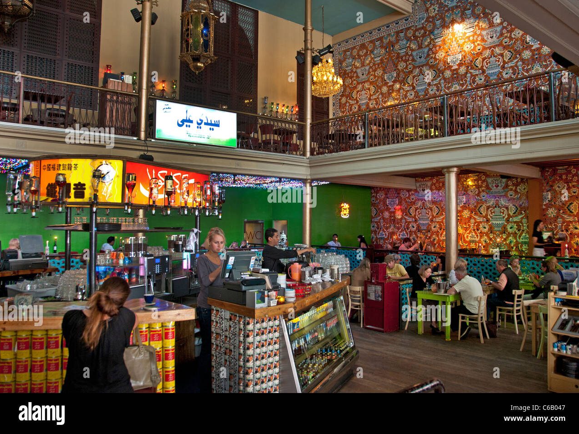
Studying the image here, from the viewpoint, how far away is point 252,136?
11.8 meters

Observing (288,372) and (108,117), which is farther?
(108,117)

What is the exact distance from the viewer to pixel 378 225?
1651 centimetres

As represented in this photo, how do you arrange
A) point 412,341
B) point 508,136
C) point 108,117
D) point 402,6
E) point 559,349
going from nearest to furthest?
point 559,349
point 412,341
point 508,136
point 108,117
point 402,6

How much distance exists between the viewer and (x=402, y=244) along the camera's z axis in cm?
1496

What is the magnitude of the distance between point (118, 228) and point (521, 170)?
10585 millimetres

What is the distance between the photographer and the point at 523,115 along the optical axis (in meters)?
8.73

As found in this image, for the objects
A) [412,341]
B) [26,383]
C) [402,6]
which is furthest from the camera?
[402,6]

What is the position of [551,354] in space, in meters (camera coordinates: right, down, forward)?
(3.07, 1.62, 4.65)

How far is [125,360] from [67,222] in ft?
16.7

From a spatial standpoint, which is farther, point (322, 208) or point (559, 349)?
point (322, 208)

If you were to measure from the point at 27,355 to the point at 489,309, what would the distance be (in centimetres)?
803

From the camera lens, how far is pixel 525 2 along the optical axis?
2991 millimetres

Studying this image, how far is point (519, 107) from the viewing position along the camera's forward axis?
10906 mm

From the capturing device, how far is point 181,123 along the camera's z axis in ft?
31.6

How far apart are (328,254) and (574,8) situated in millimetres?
6174

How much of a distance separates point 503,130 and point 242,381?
23.9 feet

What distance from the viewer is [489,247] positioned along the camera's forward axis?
42.1 ft

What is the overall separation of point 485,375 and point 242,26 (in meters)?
12.7

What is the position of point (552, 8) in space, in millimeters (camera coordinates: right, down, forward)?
(1992, -1575, 3003)

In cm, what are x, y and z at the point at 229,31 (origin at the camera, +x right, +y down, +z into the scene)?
(-199, -617, 1328)

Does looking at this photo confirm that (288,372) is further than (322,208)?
No

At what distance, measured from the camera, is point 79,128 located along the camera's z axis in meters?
8.67
